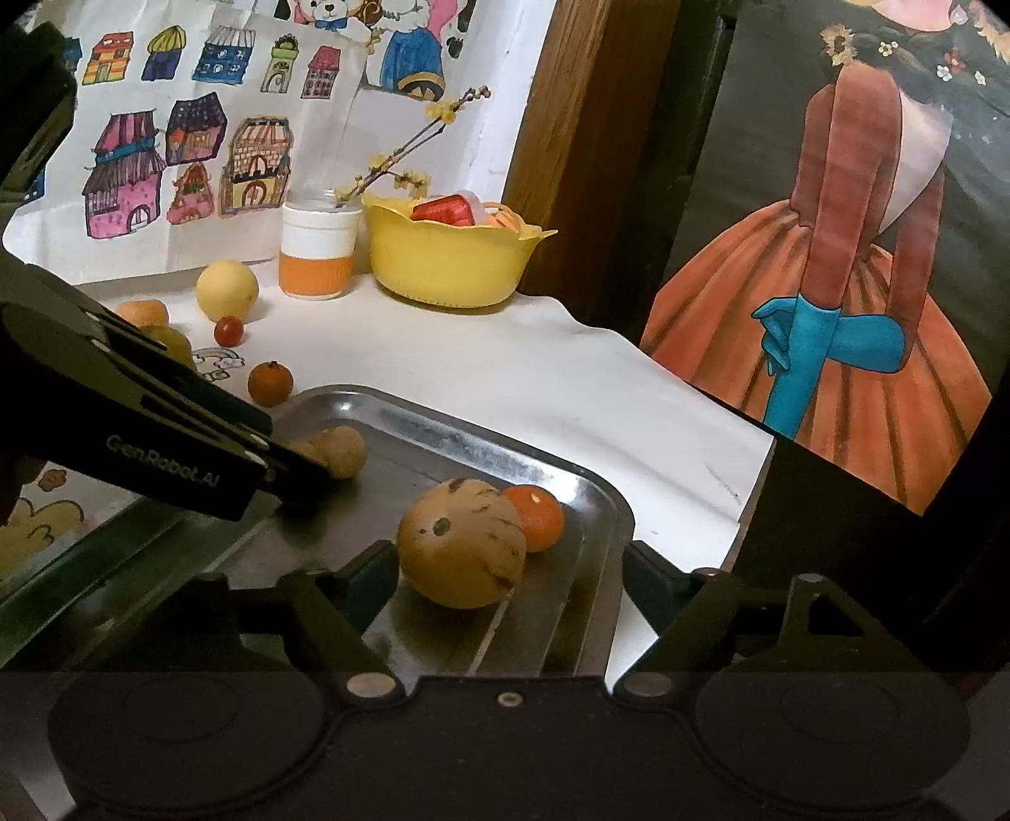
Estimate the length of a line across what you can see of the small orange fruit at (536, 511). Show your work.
Physical span ≈ 3.1 cm
Endpoints: (525, 485), (552, 546)
Span in the image = sqrt((552 - 525)^2 + (546 - 485)^2) = 67 px
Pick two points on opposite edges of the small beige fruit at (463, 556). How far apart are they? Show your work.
Physical span ≈ 4.6 cm
Endpoints: (444, 483), (477, 607)
Span in the image = sqrt((477 - 444)^2 + (607 - 483)^2) = 128 px
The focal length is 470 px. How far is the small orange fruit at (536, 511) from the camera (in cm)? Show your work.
Depth = focal length * physical span / span in the image = 470 * 3.1 / 67 = 21.7 cm
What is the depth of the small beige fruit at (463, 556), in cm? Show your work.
Depth = focal length * physical span / span in the image = 470 * 4.6 / 128 = 16.9 cm
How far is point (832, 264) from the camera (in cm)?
54.9
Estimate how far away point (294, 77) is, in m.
0.330
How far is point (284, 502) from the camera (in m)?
0.205
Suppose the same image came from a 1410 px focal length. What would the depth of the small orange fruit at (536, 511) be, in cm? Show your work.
Depth = focal length * physical span / span in the image = 1410 * 3.1 / 67 = 65.2 cm
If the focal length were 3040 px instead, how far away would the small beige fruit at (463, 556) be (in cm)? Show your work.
Depth = focal length * physical span / span in the image = 3040 * 4.6 / 128 = 109.2 cm
